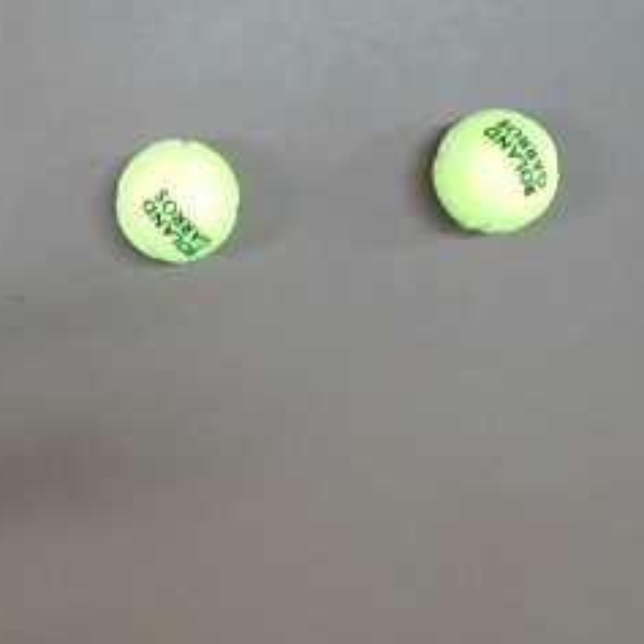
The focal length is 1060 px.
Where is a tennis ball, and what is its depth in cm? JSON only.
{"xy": [180, 183], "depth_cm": 56.4}
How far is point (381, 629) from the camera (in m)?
0.675
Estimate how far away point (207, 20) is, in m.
0.606
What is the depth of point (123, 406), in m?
0.647
